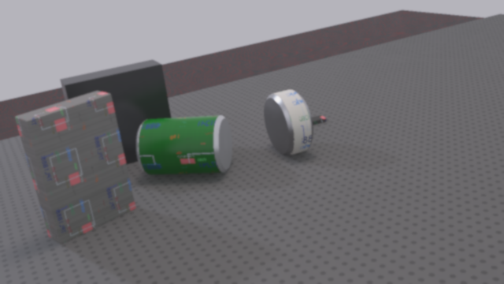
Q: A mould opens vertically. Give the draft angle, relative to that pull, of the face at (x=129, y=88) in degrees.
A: 0 deg
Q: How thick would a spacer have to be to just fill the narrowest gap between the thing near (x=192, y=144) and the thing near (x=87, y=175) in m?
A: 0.051 m
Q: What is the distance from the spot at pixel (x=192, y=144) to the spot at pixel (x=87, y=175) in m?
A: 0.140 m
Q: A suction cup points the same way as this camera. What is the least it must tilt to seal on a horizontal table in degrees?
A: 69 deg
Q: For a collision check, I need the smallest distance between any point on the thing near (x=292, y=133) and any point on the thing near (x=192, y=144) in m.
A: 0.055 m
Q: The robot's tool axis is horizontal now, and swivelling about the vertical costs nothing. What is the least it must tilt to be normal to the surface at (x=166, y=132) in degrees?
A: 49 deg
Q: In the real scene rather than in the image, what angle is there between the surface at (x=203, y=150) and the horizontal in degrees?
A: 79 deg
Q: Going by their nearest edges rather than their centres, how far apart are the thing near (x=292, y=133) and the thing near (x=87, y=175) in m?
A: 0.208 m
